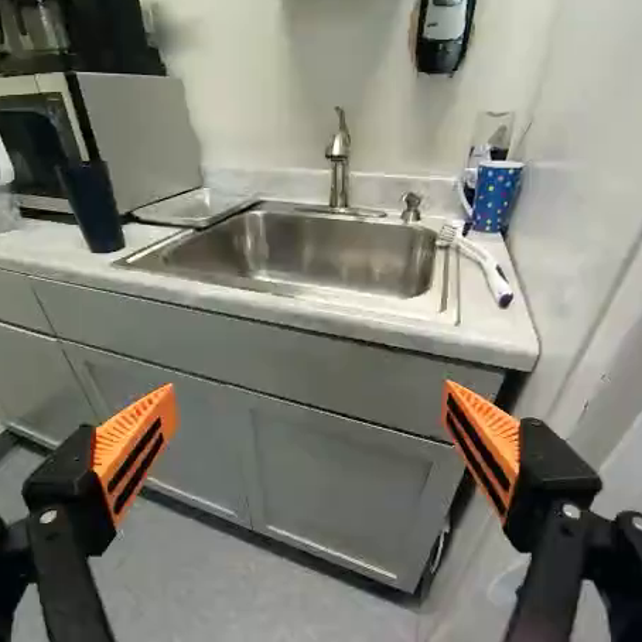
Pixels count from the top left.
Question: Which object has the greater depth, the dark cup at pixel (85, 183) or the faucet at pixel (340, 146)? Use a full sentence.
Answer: Of the dark cup at pixel (85, 183) and the faucet at pixel (340, 146), the camera is farther from the faucet.

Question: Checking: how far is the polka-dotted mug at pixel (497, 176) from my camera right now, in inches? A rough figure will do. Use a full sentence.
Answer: Seen from the camera, the polka-dotted mug at pixel (497, 176) lies at a depth of 27 inches.

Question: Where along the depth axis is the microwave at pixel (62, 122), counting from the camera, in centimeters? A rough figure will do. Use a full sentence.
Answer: The camera sees the microwave at pixel (62, 122) at a depth of 70 centimeters.

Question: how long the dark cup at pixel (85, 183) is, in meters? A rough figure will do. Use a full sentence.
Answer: At its longest, the dark cup at pixel (85, 183) measures roughly 0.16 meters.

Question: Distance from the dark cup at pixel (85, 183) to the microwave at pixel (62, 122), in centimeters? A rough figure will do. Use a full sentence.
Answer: The 3D distance between the microwave at pixel (62, 122) and the dark cup at pixel (85, 183) comes to 23 centimeters.

